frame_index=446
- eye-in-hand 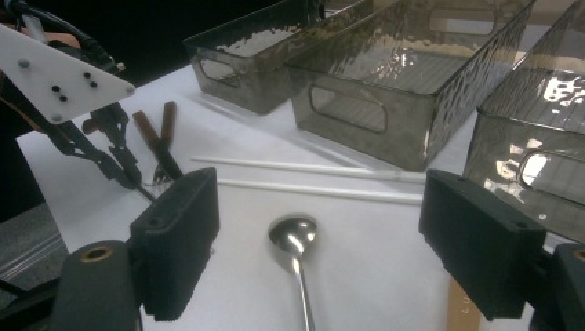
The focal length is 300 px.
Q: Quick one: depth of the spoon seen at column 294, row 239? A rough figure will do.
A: About 22 centimeters
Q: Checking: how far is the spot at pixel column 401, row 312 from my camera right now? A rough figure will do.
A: About 18 centimeters
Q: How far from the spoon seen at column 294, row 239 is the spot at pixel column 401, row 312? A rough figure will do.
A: About 8 centimeters
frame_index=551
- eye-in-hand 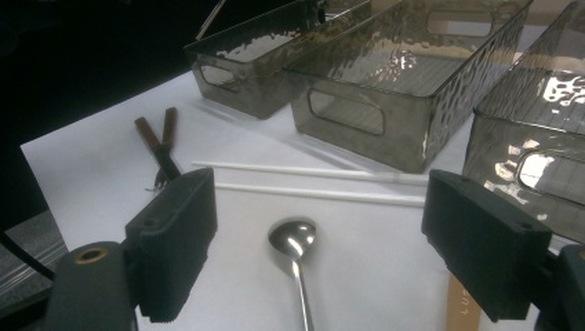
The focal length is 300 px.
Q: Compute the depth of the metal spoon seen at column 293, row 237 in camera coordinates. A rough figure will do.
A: About 23 centimeters
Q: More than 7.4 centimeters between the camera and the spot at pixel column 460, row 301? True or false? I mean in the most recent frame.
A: True
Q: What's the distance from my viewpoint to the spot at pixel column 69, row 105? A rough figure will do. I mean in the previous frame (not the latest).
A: About 23 centimeters
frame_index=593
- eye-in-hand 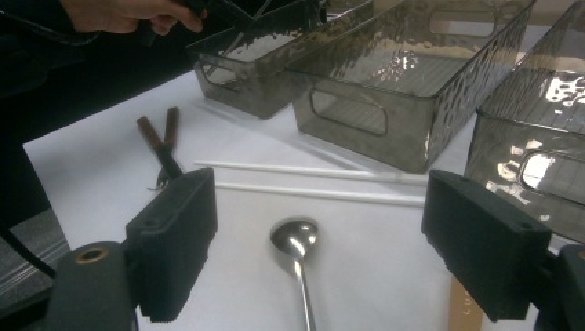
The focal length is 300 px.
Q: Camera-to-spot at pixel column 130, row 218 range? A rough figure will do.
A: About 28 centimeters
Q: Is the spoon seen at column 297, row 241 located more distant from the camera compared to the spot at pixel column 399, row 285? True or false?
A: True
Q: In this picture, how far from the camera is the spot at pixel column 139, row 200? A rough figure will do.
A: About 30 centimeters
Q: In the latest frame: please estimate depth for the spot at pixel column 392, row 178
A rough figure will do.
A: About 26 centimeters
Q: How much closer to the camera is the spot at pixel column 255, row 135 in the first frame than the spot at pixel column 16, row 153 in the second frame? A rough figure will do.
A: 73 centimeters
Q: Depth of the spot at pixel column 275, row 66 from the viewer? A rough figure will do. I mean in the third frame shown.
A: About 36 centimeters
